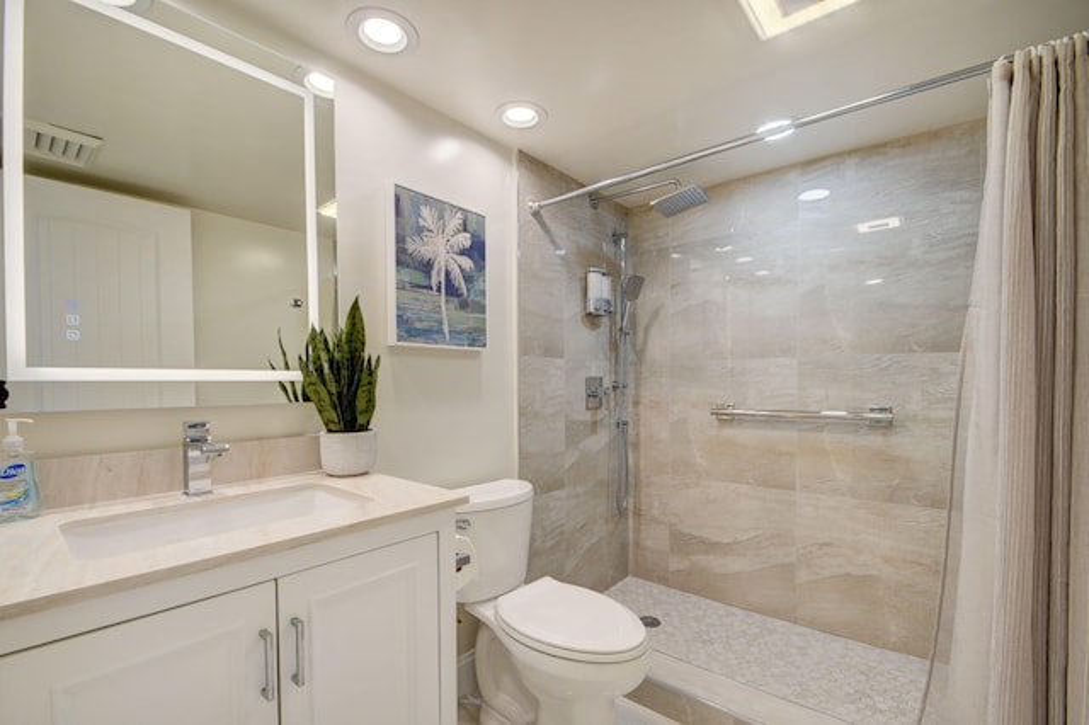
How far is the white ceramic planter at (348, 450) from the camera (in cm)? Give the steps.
Opposite edges: (319, 453), (376, 453)
Actual size ≈ 15.9 cm
Size in pixels = 376 − 319 = 57 px
Focal length ≈ 480 px
Depth = focal length × actual size ÷ size in pixels = 480 × 15.9 ÷ 57 = 133.9 cm
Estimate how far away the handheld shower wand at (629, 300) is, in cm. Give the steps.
Opposite edges: (639, 274), (621, 331)
Actual size ≈ 33.6 cm
Size in pixels = √((639 − 621)² + (331 − 274)²) = 60 px
Depth = focal length × actual size ÷ size in pixels = 480 × 33.6 ÷ 60 = 268.8 cm
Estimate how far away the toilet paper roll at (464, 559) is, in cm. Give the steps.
Opposite edges: (460, 534), (461, 589)
Actual size ≈ 16.1 cm
Size in pixels = √((461 − 460)² + (589 − 534)²) = 55 px
Depth = focal length × actual size ÷ size in pixels = 480 × 16.1 ÷ 55 = 140.5 cm
